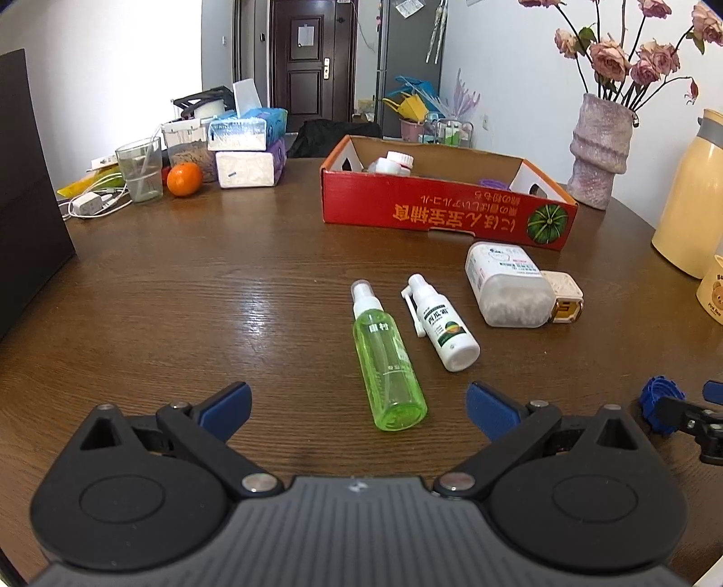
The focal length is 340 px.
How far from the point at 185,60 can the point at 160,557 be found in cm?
301.6

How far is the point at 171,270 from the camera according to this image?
0.328 m

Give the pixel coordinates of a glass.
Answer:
(139, 169)

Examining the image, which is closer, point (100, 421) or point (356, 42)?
point (100, 421)

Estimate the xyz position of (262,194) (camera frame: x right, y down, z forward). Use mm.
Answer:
(-151, -165, 492)

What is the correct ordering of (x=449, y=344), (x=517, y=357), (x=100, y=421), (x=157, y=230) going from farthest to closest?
(x=157, y=230)
(x=517, y=357)
(x=449, y=344)
(x=100, y=421)

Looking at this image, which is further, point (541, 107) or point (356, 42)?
point (356, 42)

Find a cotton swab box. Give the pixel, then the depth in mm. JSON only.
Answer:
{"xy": [505, 289], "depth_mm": 260}

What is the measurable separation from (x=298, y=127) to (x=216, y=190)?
4490 mm

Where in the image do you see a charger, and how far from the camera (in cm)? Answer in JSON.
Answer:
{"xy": [88, 206], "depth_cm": 44.5}

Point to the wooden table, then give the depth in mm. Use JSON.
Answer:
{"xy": [203, 294], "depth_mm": 298}

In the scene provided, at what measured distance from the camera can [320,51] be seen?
3632mm

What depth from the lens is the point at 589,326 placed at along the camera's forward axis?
28.1 cm

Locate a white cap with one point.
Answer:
[398, 163]

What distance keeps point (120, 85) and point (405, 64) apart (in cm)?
253.5

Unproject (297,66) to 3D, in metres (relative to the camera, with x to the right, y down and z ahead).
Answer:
(-0.852, -3.210, 3.755)

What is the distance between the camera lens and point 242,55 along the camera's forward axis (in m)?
2.921

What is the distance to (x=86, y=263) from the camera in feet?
1.112

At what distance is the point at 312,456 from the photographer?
0.184 meters

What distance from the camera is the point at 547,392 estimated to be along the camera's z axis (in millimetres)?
223

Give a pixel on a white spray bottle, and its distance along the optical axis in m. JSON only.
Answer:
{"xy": [443, 325], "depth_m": 0.239}

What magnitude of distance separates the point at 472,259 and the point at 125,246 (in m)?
0.425

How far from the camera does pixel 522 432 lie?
0.251 ft
